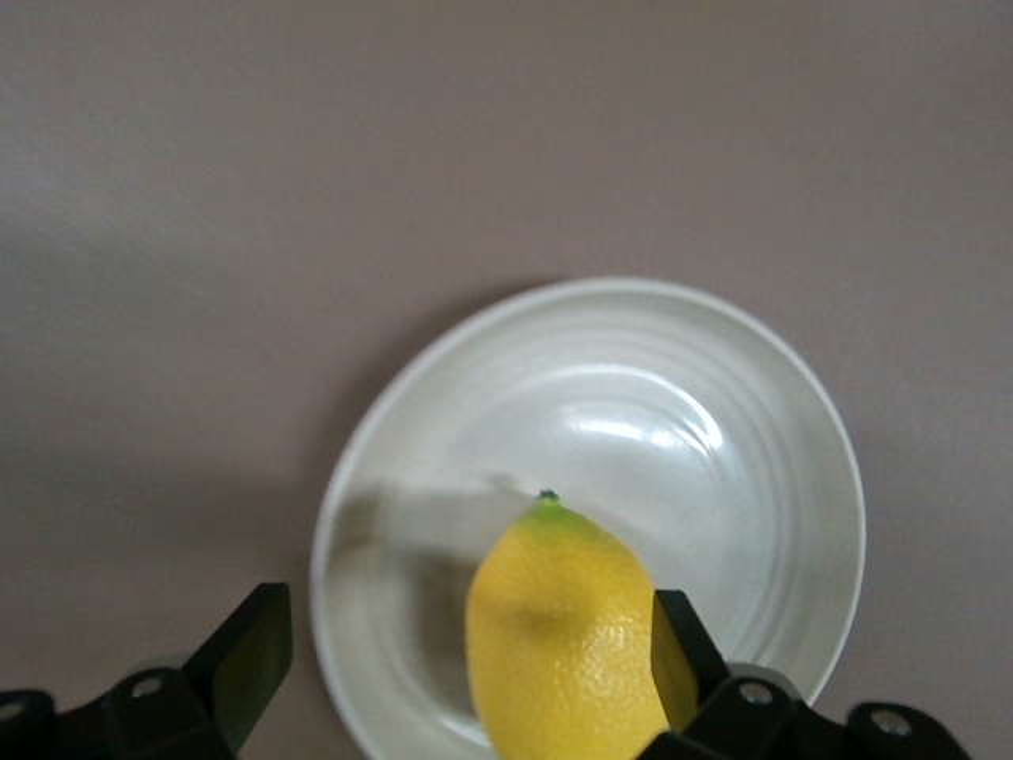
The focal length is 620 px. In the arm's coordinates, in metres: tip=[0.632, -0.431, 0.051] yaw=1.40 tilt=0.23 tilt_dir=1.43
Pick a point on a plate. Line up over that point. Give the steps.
Plate: pixel (665, 412)
Spot straight below the gripper: (461, 588)
Offset right in the image ~ 0.080 m
Offset up in the image ~ 0.047 m
Image right, in the arm's axes = (cos(yaw), sin(yaw)) = (cos(1.40), sin(1.40)) = (0.170, 0.985)
Image up, in the arm's axes = (-sin(yaw), cos(yaw)) = (-0.985, 0.170)
Move = offset right * image right + offset up * image up = 0.080 * (0.170, 0.985) + 0.047 * (-0.985, 0.170) = (-0.033, 0.087) m
Goal = tip + move = (0.632, -0.431) + (-0.033, 0.087) = (0.599, -0.344) m
Distance to move = sqrt((-0.033)**2 + 0.087**2) = 0.093 m
Lined up to begin with (within 0.02 m)? 0.093 >= 0.02, so no
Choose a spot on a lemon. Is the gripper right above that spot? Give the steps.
Lemon: pixel (570, 649)
Spot straight below the gripper: (461, 588)
Offset right in the image ~ 0.025 m
Offset up in the image ~ -0.008 m
Image right, in the arm's axes = (cos(yaw), sin(yaw)) = (cos(1.40), sin(1.40)) = (0.170, 0.985)
Image up, in the arm's axes = (-sin(yaw), cos(yaw)) = (-0.985, 0.170)
Move = offset right * image right + offset up * image up = 0.025 * (0.170, 0.985) + (-0.008) * (-0.985, 0.170) = (0.012, 0.023) m
Goal = tip + move = (0.632, -0.431) + (0.012, 0.023) = (0.644, -0.408) m
Distance to move = sqrt(0.012**2 + 0.023**2) = 0.026 m
Lined up (within 0.02 m)? 0.026 >= 0.02, so no
